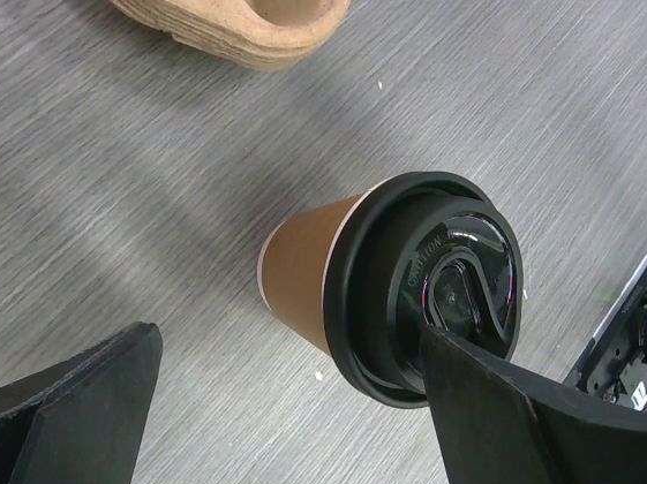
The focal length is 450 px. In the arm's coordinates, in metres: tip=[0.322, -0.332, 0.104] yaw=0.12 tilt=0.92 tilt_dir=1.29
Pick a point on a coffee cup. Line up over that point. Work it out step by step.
Coffee cup: at (384, 288)
Going straight down, the gripper lands at: (210, 306)
Offset right in the picture ≈ 0.023 m
Offset up in the picture ≈ 0.016 m
Picture right, in the arm's axes = (cos(yaw), sin(yaw)) = (cos(0.12), sin(0.12)) = (0.993, 0.120)
Picture up, in the arm's axes = (-sin(yaw), cos(yaw)) = (-0.120, 0.993)
Move = offset right · picture right + offset up · picture up = 0.023 · (0.993, 0.120) + 0.016 · (-0.120, 0.993) = (0.021, 0.019) m
New position = tip + move = (0.322, -0.332) + (0.021, 0.019) = (0.343, -0.313) m
Length of the move = √(0.021² + 0.019²) = 0.028 m
Lined up before the move (within 0.02 m)? 0.028 ≥ 0.02, so no
